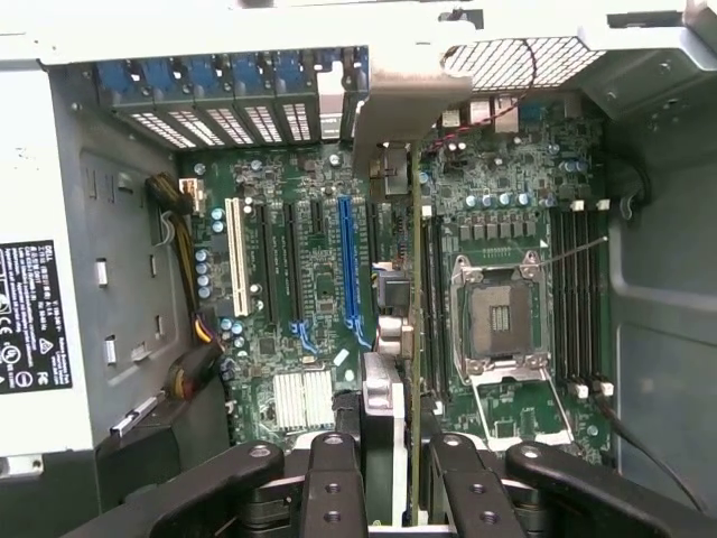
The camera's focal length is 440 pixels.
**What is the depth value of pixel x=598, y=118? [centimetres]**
34.2 centimetres

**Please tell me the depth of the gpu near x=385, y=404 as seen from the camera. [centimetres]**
12.3 centimetres

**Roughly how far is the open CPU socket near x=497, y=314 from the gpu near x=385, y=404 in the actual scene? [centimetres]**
24.5 centimetres

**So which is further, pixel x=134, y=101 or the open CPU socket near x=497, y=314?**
the open CPU socket near x=497, y=314

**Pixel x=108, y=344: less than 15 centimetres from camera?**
nope

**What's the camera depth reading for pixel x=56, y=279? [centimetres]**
18.6 centimetres

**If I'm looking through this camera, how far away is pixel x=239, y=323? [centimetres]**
33.2 centimetres

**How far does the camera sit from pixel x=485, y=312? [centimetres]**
34.5 centimetres

